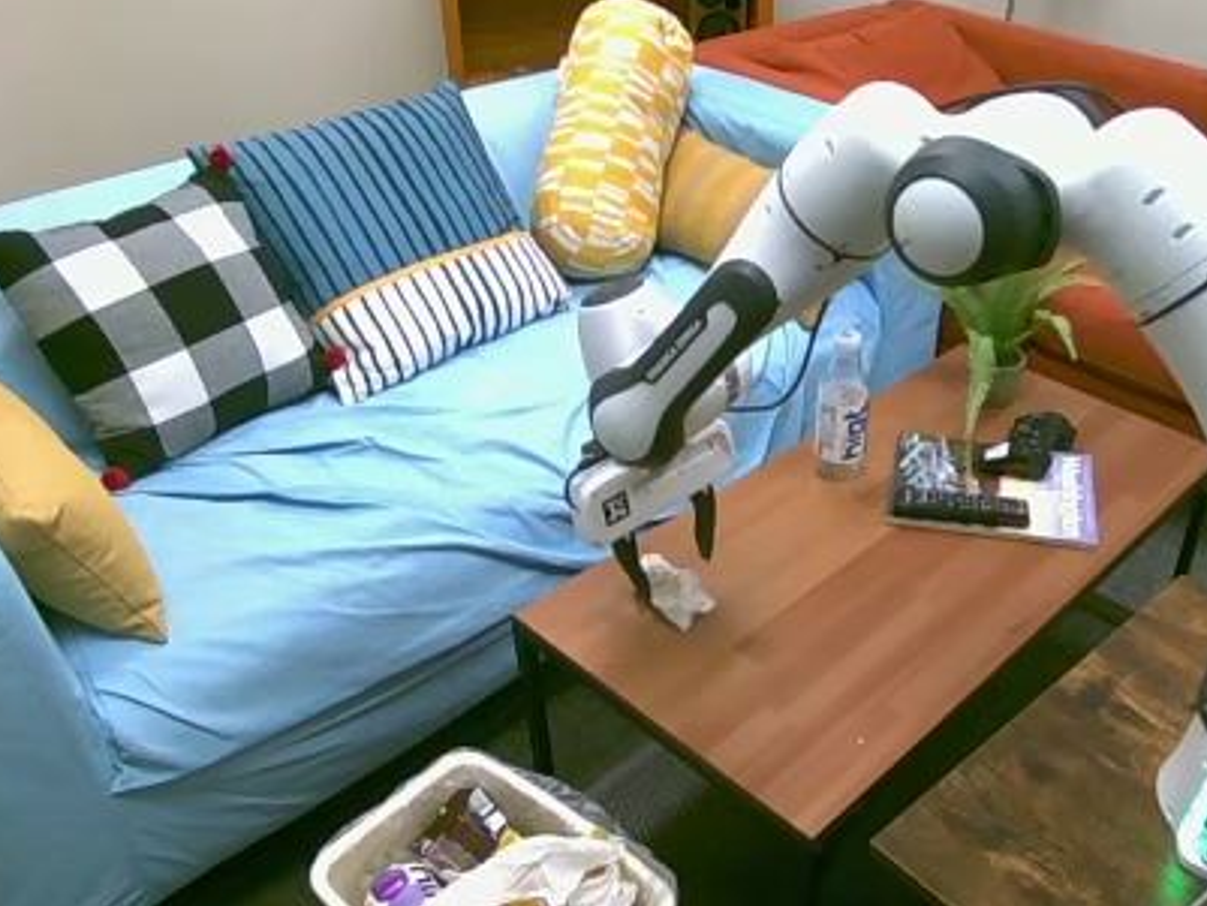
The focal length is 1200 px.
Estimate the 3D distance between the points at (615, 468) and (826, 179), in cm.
43.0
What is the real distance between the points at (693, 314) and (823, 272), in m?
0.113
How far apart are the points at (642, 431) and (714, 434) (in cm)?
23.8
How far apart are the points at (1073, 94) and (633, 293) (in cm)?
45.1
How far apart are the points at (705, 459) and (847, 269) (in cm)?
38.7
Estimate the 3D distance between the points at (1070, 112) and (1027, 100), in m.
0.033
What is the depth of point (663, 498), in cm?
127.7
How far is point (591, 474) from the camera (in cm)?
122.1
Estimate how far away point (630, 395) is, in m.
1.056
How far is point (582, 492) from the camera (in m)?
1.213
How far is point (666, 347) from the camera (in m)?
1.017
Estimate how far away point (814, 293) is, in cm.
97.5
